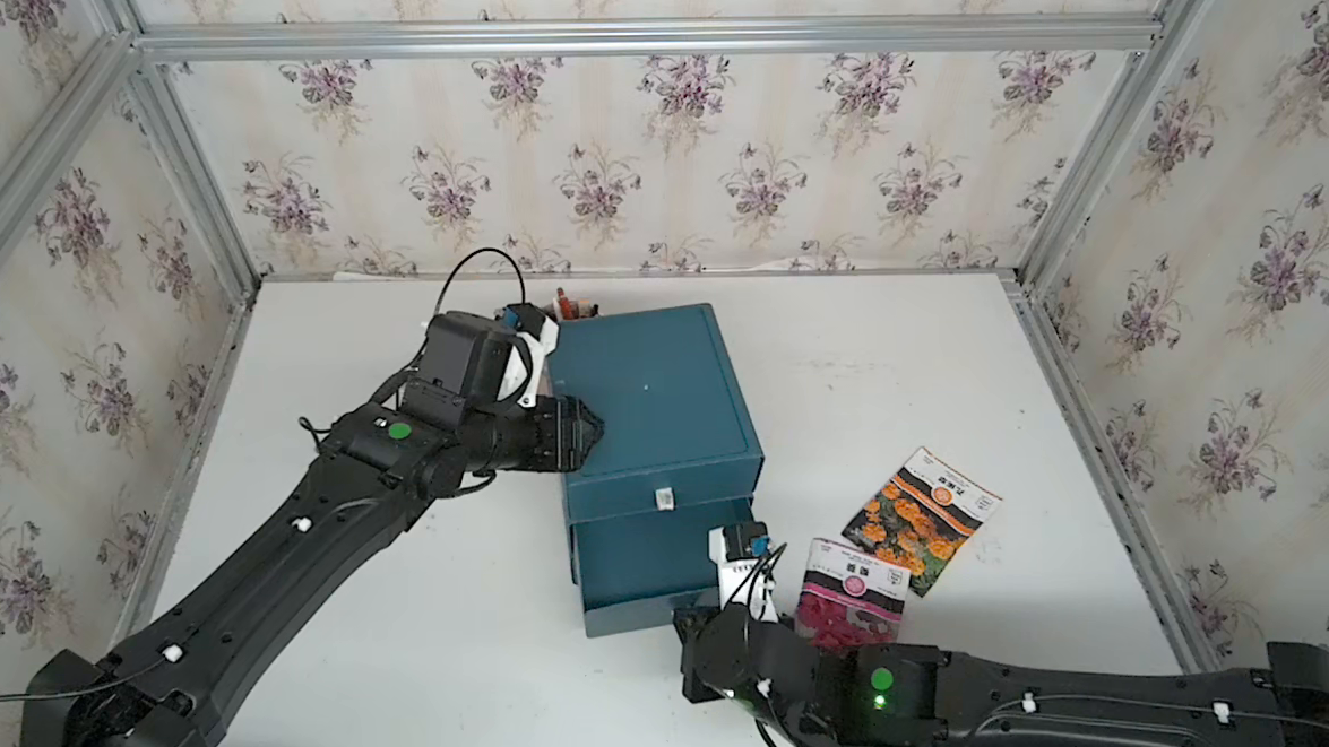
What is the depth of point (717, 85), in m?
1.052
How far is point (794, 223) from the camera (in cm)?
121.1
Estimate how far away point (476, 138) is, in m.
1.088
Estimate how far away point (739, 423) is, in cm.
79.4
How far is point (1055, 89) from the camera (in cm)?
104.8
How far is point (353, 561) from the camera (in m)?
0.521
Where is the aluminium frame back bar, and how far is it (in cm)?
(482, 32), 96.9 cm
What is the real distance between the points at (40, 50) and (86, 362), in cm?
32.3
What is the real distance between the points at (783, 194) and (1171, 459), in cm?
58.8
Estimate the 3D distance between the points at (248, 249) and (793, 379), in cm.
80.6
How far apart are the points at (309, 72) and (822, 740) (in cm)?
91.7
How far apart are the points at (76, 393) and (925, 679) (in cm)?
87.3
